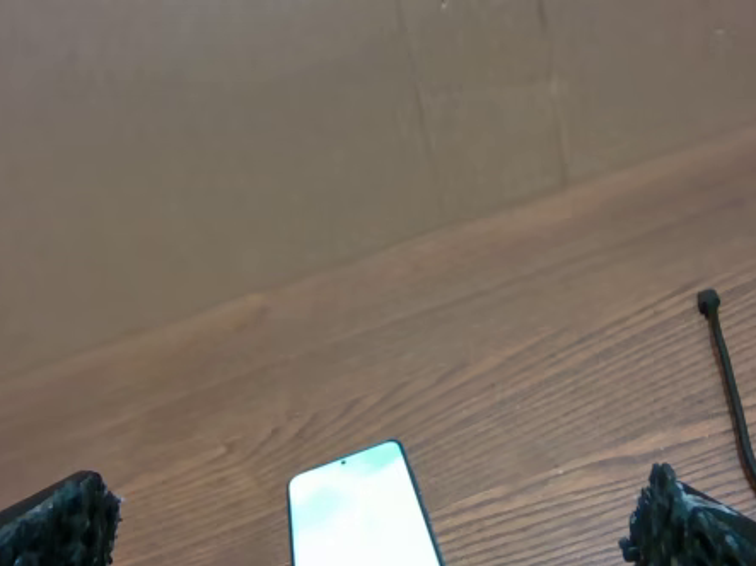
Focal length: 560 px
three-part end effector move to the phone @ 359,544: Left 1.2 cm, down 16.6 cm, forward 13.4 cm
